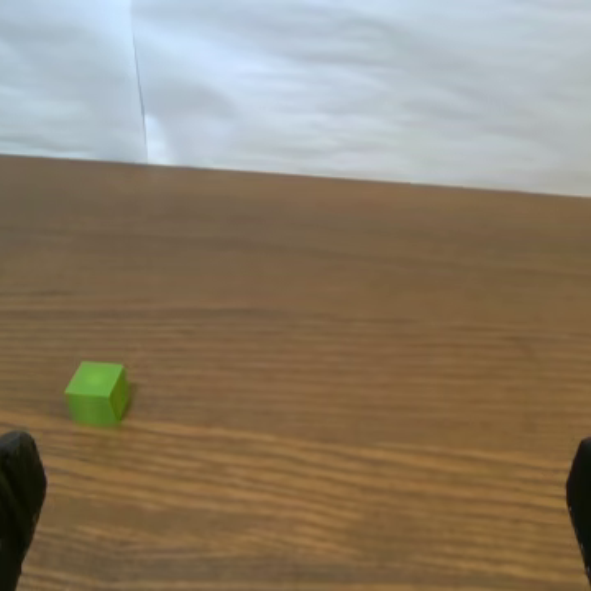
What's the actual width across the green cube located at column 97, row 394 in m?
0.04
Tell me the distance from the viewpoint to the green cube located at column 97, row 394. Give it in m.
0.31
